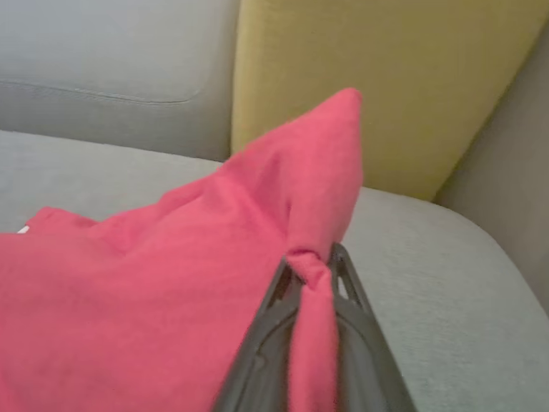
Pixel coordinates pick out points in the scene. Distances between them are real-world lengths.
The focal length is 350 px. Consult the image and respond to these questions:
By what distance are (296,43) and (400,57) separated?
0.10m

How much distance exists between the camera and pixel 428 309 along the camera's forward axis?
244 millimetres

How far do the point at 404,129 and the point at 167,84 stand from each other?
304 millimetres

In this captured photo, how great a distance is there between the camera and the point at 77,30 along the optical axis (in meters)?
0.50

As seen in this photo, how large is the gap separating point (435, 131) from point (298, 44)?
182 mm

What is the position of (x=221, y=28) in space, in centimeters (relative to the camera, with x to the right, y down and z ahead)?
(-8.6, -29.5, 61.4)

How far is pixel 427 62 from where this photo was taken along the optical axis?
0.34 metres

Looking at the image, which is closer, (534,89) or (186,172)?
(186,172)

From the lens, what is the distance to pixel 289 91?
391 millimetres

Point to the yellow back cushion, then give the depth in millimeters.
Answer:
[382, 35], 331 millimeters

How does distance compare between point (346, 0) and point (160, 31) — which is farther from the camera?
point (160, 31)

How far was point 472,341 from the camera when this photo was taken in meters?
0.23

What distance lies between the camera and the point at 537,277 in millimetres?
356

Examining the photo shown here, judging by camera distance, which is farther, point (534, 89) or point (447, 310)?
point (534, 89)

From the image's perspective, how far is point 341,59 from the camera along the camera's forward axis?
352mm

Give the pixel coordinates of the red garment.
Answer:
[103,313]

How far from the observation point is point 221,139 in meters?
0.50

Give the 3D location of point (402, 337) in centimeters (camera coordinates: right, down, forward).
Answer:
(8.5, 8.7, 22.1)

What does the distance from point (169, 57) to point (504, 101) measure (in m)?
0.43
